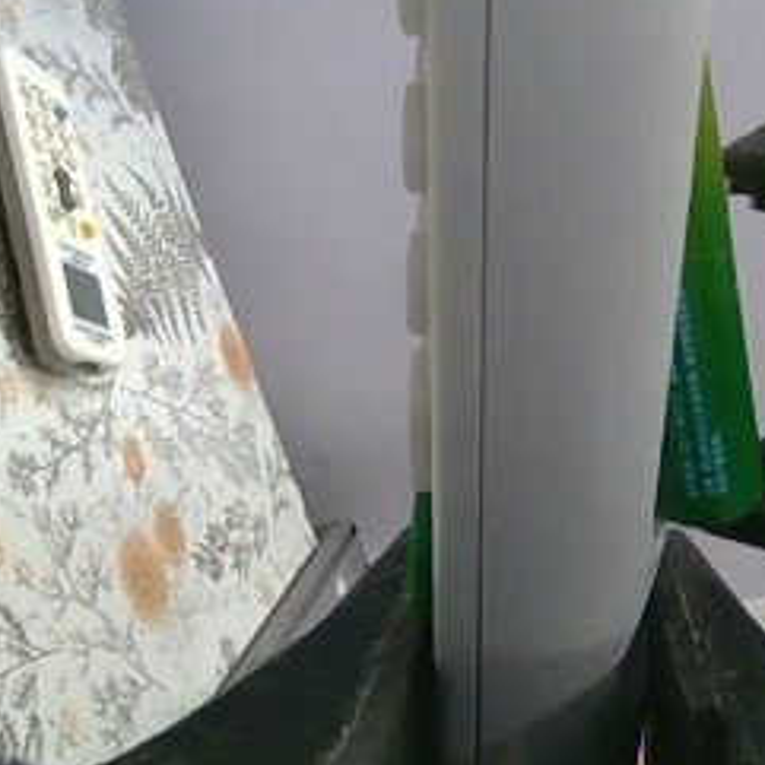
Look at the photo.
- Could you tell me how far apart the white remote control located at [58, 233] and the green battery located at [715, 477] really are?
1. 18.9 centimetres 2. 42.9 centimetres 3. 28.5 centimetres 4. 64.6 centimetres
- 2. 42.9 centimetres
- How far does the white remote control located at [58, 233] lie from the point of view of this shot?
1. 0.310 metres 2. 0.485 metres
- 2. 0.485 metres
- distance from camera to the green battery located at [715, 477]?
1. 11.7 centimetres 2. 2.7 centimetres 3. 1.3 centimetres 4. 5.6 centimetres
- 1. 11.7 centimetres
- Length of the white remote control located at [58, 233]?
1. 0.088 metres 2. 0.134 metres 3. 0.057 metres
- 2. 0.134 metres
